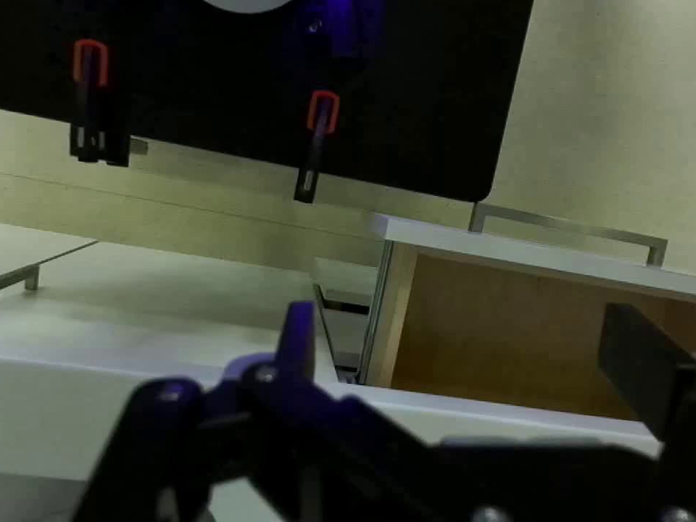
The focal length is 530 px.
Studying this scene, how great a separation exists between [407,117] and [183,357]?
336 mm

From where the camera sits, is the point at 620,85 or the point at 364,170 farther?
the point at 620,85

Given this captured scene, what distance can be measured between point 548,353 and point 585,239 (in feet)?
0.516

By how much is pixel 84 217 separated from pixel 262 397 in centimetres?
116.5

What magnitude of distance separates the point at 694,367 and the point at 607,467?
0.169 feet

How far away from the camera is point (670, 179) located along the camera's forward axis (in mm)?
1295

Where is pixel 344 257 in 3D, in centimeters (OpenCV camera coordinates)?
(-0.8, -0.8, 123.7)

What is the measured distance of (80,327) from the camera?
1.825ft

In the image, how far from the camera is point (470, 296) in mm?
653

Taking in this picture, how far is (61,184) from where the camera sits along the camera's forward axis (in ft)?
3.671

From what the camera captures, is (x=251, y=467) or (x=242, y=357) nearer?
(x=251, y=467)

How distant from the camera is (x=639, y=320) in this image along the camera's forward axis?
0.141 metres

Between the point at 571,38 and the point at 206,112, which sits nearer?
the point at 206,112

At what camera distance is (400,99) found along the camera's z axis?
54.7 centimetres

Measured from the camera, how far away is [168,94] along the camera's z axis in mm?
529

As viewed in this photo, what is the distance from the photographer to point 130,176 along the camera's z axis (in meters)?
1.134

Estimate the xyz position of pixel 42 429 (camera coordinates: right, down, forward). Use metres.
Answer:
(-0.255, 0.141, 0.447)

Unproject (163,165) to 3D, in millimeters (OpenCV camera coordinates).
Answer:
(-393, -203, 1141)

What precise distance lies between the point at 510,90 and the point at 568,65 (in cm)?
80.6

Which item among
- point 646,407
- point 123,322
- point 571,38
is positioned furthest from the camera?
point 571,38

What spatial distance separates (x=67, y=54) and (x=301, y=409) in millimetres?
544

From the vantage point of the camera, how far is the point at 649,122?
1266 millimetres

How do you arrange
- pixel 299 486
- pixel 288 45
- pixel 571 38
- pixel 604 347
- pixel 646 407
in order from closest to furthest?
pixel 299 486 → pixel 646 407 → pixel 604 347 → pixel 288 45 → pixel 571 38
